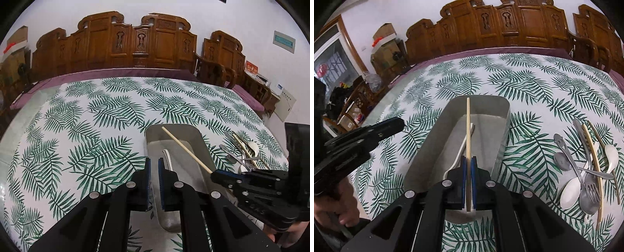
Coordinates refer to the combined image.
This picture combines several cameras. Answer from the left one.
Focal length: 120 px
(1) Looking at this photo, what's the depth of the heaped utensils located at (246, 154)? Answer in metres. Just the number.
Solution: 0.281
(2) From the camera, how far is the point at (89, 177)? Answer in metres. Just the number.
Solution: 0.205
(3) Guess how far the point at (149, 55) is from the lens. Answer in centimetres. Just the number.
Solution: 103.9
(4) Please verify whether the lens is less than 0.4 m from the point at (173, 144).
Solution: yep
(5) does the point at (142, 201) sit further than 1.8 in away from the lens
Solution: yep
